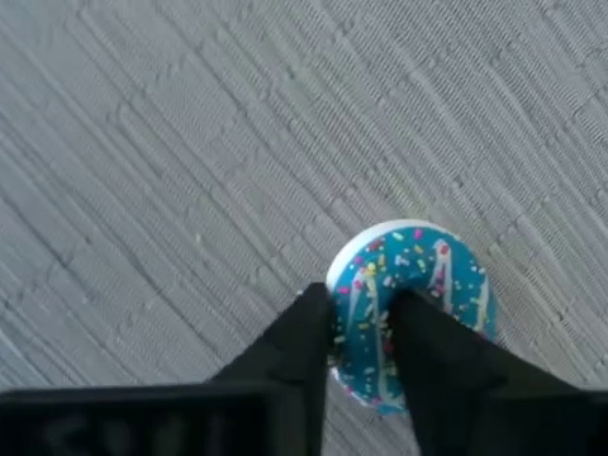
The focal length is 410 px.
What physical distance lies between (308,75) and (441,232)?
5.6 centimetres

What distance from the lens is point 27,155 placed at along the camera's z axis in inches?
4.16

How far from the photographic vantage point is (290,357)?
67 mm

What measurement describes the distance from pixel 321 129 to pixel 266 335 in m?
0.062

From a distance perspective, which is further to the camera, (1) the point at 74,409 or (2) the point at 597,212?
(2) the point at 597,212

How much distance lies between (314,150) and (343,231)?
0.078ft

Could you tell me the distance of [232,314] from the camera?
111 millimetres

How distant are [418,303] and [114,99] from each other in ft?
0.299

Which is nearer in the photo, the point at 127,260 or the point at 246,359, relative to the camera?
the point at 246,359

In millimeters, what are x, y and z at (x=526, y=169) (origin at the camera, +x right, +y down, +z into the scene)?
(68, -18, 121)

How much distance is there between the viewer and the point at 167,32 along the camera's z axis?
0.358ft

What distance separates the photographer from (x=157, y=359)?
0.358ft

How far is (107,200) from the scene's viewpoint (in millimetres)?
108

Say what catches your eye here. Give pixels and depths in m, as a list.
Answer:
- blue donut (436, 270): 0.102 m

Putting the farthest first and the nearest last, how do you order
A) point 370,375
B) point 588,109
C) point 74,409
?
point 588,109, point 370,375, point 74,409

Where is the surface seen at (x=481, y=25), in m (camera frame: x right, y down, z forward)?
(0.053, -0.060, 0.119)

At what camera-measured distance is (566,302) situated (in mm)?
123

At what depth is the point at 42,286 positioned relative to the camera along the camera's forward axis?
0.106 metres
